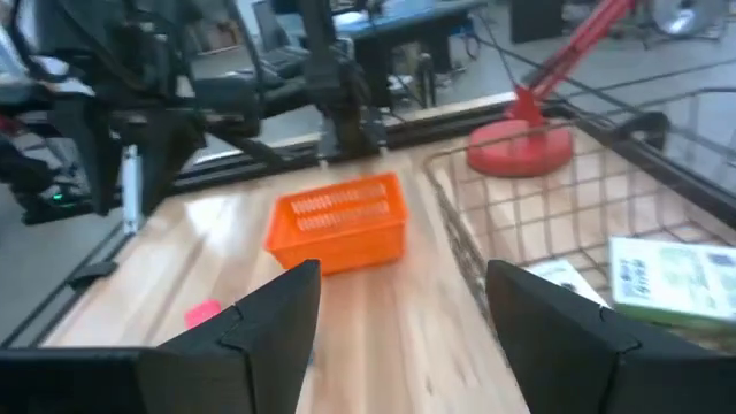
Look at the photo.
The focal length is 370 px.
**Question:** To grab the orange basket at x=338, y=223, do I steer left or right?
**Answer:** Left.

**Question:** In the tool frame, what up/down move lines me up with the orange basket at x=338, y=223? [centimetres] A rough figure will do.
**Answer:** 13 centimetres down.

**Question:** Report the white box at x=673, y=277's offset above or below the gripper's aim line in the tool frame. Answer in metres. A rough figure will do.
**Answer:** 0.10 metres down.

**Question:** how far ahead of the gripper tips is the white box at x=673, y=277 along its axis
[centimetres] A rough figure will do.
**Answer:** 16 centimetres.

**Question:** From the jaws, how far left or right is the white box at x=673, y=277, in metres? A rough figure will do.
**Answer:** 0.23 metres to the right.

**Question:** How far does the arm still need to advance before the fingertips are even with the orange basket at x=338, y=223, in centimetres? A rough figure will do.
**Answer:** 35 centimetres.

